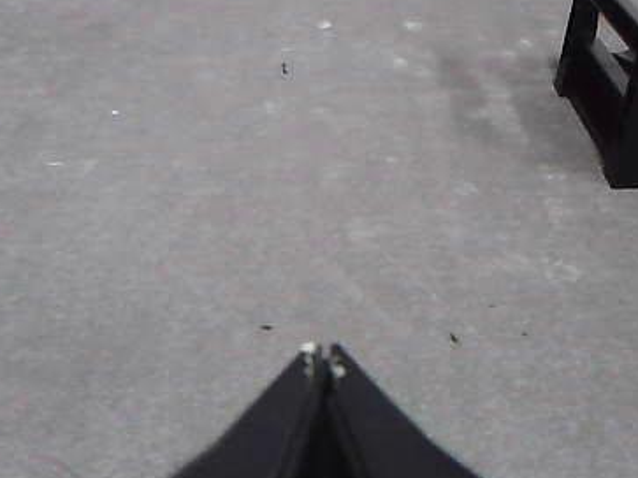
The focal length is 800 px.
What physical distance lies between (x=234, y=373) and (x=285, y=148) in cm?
16.6

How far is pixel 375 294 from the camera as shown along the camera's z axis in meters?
0.333

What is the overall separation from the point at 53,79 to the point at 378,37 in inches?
8.69

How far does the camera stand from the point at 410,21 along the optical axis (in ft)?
1.919

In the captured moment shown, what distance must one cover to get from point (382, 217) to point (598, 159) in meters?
0.134

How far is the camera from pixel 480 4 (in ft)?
2.026

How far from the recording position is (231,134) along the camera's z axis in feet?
1.440

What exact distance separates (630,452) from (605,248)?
0.117m

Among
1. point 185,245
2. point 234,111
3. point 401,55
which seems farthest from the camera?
point 401,55

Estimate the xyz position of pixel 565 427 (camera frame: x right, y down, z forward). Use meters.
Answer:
(0.085, 0.065, 0.279)

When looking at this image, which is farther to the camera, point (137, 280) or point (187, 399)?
point (137, 280)

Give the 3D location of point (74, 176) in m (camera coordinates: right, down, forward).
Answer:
(-0.122, -0.031, 0.399)

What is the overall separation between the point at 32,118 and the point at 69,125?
0.023m

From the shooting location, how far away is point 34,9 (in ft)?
1.901

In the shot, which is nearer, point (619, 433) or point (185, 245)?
point (619, 433)

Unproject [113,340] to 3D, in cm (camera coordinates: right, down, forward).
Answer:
(-7.8, 3.9, 30.7)

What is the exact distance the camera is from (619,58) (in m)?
0.466

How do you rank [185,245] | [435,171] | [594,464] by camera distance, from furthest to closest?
[435,171] → [185,245] → [594,464]

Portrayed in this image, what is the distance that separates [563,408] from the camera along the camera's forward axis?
28.7 centimetres

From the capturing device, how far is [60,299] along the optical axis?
0.325m

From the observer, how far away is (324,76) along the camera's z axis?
50.3 centimetres

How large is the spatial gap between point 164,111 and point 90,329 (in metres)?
0.182

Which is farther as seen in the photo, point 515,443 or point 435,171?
point 435,171
